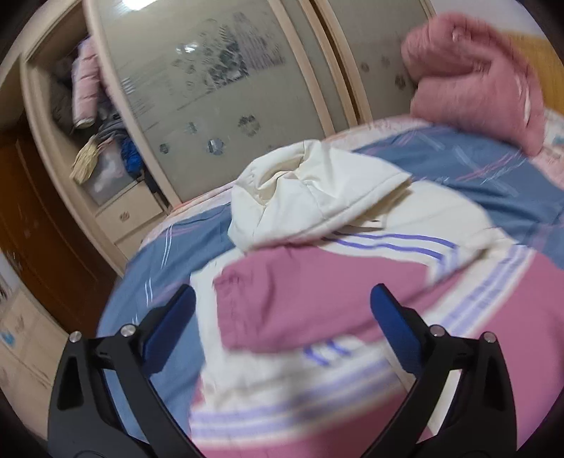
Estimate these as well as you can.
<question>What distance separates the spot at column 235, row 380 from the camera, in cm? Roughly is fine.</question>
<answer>20 centimeters</answer>
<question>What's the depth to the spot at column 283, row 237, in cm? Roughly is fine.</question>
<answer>30 centimeters</answer>
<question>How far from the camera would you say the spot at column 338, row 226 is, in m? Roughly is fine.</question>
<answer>0.30 meters</answer>
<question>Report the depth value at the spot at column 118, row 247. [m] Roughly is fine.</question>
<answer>1.02 meters</answer>
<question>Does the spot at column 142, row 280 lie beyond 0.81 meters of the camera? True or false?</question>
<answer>False</answer>
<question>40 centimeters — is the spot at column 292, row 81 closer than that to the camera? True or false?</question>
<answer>False</answer>
